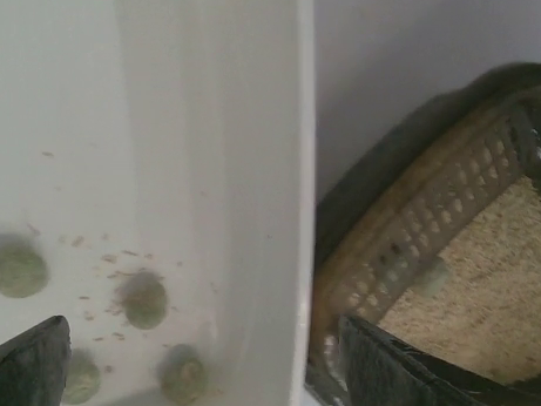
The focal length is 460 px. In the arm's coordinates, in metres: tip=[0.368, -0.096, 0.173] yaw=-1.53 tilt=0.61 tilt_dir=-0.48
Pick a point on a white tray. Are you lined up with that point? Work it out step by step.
White tray: at (218, 128)
Going straight down, the gripper lands at: (125, 218)
Offset right in the image ≈ 0.060 m
Offset up in the image ≈ 0.053 m
Image right, in the arm's axes = (cos(yaw), sin(yaw)) = (cos(-1.53), sin(-1.53)) = (0.041, -0.999)
Image up, in the arm's axes = (-sin(yaw), cos(yaw)) = (0.999, 0.041)
Move = offset right · image right + offset up · image up = 0.060 · (0.041, -0.999) + 0.053 · (0.999, 0.041) = (0.055, -0.058) m
New position = tip + move = (0.368, -0.096) + (0.055, -0.058) = (0.423, -0.154) m
Length of the move = √(0.055² + (-0.058)²) = 0.080 m
Lined up (within 0.02 m)? 0.080 ≥ 0.02, so no
